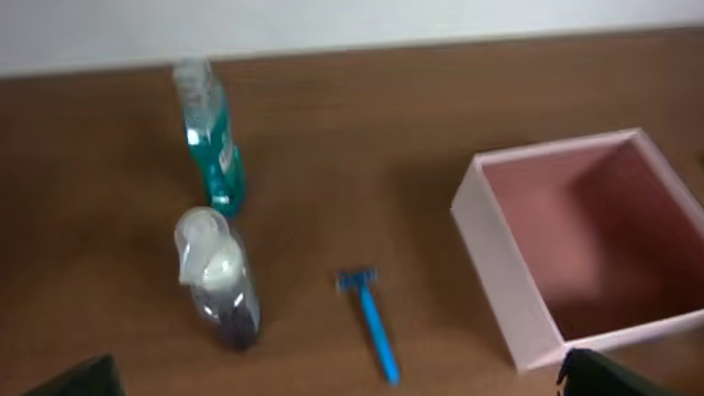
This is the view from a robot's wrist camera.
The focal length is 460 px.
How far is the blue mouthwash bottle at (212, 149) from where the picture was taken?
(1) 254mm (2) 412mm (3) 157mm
(2) 412mm
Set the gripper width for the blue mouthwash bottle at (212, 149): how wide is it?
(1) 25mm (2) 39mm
(2) 39mm
